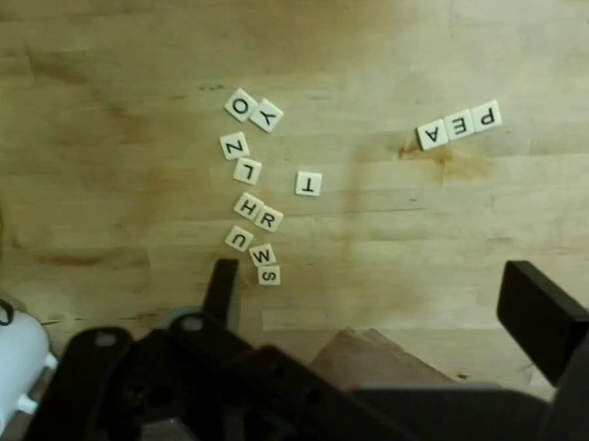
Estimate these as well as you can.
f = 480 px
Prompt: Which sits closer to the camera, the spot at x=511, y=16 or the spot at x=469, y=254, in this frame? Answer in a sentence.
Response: The spot at x=511, y=16 is nearer the lens.

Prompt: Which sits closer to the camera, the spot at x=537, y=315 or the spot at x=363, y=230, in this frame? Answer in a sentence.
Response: The spot at x=537, y=315 is nearer the lens.

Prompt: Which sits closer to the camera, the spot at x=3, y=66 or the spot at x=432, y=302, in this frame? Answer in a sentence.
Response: The spot at x=3, y=66 is nearer the lens.

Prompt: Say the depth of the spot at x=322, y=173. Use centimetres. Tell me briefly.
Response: Roughly 37.9 cm.

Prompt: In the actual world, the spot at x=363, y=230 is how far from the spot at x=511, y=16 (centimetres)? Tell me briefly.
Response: Best guess: 18.1 cm.

